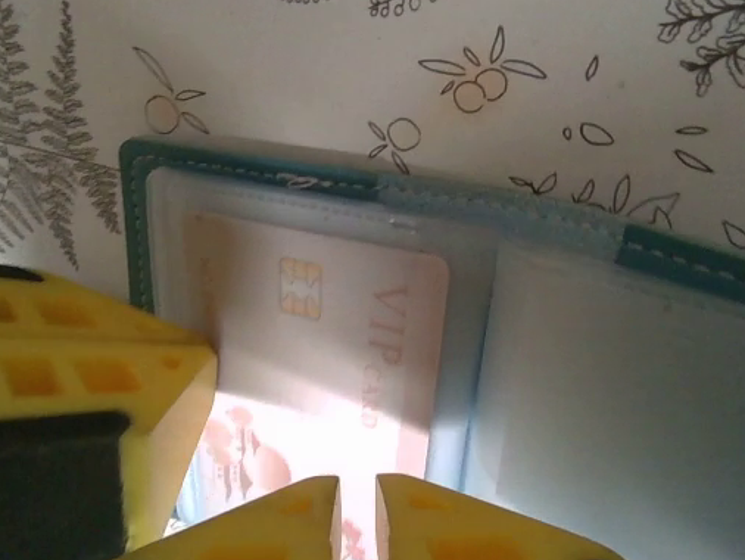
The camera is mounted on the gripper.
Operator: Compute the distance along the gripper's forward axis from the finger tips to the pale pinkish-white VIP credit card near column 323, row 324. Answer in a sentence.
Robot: Along the tool axis, the pale pinkish-white VIP credit card near column 323, row 324 sits beyond the tool tip by 2.4 centimetres.
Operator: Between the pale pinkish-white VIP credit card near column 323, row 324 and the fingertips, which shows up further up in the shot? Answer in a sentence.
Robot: The pale pinkish-white VIP credit card near column 323, row 324 is further up in the shot.
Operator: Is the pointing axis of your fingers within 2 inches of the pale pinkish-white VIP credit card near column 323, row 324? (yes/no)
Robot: yes
